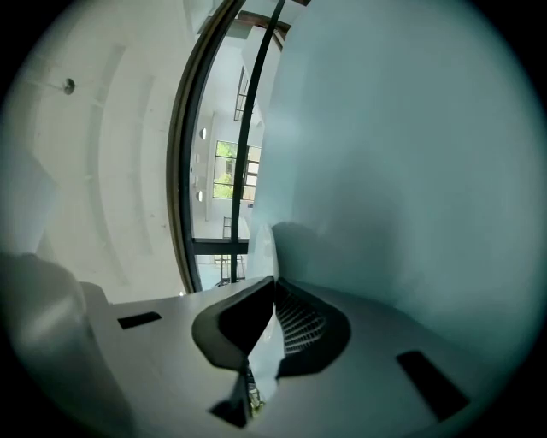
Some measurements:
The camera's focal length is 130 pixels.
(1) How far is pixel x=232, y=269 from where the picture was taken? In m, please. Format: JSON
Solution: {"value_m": 0.55}
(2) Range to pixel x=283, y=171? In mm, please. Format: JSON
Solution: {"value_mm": 148}
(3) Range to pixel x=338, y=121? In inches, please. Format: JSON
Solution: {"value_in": 3}
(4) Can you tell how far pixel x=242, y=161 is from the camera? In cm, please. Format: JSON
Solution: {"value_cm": 41}
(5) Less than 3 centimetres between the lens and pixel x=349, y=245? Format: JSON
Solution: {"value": false}
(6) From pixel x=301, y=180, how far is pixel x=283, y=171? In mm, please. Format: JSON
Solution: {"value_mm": 45}
